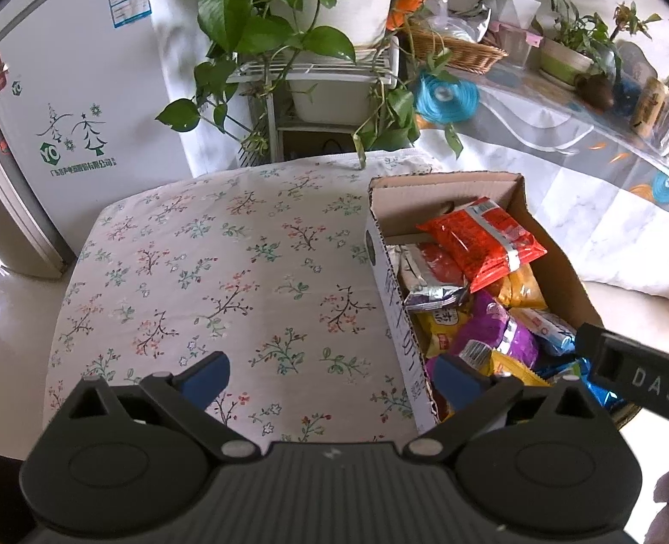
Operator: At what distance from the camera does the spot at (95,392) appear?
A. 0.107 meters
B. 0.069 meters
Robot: B.
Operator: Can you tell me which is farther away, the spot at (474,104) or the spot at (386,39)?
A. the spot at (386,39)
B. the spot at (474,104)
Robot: B.
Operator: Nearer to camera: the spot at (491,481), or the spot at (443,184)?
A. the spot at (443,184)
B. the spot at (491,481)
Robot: B.
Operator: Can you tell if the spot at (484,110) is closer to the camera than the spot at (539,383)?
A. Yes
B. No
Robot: B.
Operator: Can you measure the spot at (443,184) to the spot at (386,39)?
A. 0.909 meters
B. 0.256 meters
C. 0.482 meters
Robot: B.
